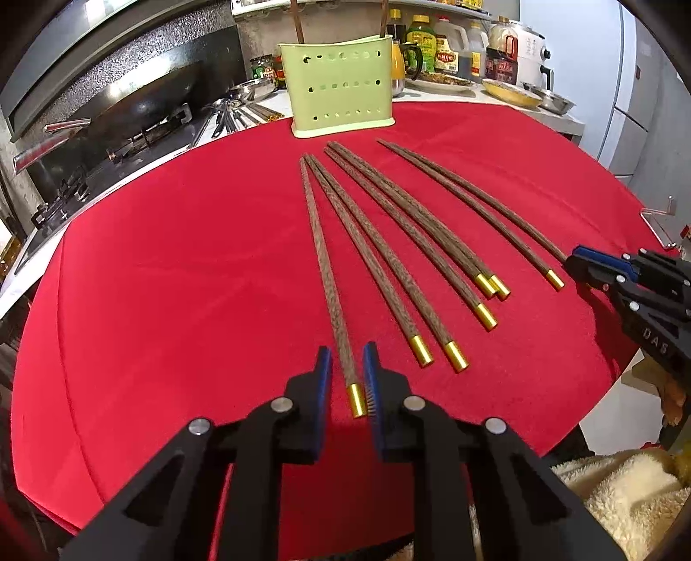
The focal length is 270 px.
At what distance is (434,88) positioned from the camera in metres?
0.462

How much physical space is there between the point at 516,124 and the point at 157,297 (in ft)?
1.917

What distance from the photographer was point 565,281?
0.479ft

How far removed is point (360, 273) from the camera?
163 millimetres

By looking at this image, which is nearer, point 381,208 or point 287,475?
point 287,475

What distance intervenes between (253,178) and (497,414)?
28.4 cm

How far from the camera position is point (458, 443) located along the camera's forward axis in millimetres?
61

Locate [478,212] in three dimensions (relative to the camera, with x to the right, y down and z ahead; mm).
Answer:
(108, -64, 191)

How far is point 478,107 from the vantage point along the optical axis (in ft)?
1.279

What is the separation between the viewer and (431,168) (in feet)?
0.748

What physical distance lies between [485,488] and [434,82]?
0.706 metres

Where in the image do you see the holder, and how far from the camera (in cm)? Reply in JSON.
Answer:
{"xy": [341, 86], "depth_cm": 25.6}

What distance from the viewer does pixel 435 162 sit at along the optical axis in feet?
0.797

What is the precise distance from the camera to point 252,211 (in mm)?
212

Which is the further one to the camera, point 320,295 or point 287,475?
point 320,295

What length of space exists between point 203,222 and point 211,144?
0.760 ft

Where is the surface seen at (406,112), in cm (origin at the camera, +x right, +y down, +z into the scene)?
(9.8, -28.5, 34.9)

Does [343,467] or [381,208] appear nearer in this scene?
[343,467]
